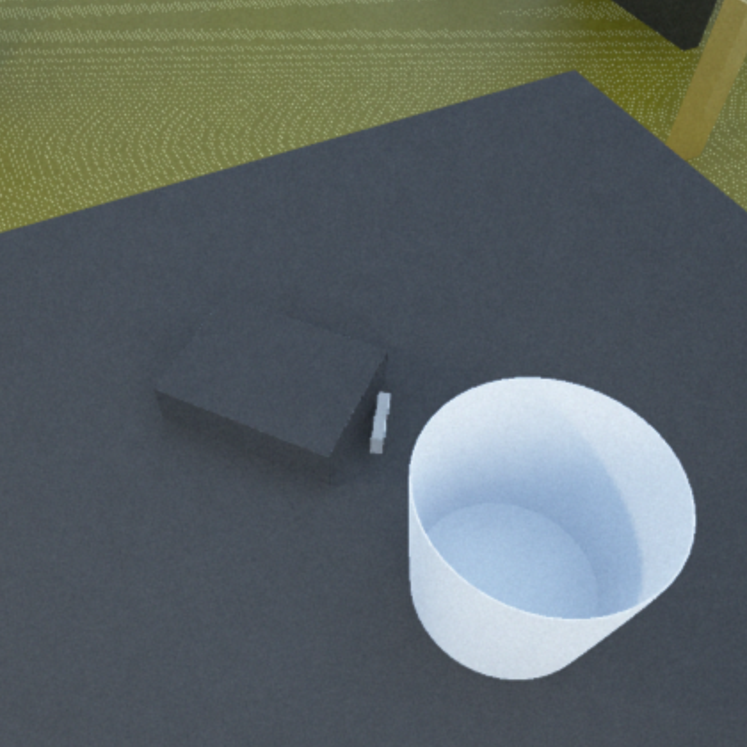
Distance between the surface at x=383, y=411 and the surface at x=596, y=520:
23.0 centimeters
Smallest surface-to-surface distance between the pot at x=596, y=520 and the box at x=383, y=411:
9.0 centimeters
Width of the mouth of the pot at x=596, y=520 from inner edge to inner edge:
19.7 centimeters
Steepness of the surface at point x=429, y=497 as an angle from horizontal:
85 deg
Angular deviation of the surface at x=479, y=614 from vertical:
4 deg
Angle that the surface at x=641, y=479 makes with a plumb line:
4 deg
